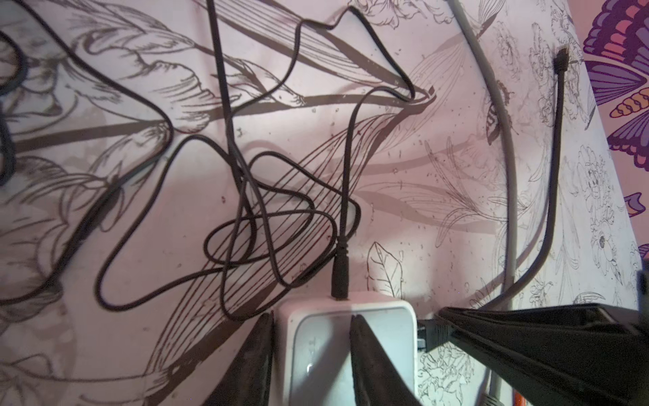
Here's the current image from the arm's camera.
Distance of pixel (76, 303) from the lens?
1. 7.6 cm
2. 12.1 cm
1

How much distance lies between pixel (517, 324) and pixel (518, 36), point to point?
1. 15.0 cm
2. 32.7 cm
2

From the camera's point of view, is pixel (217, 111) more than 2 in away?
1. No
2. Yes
2

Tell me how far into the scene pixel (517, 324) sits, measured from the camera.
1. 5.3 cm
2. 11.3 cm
2

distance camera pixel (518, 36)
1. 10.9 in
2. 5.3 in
1

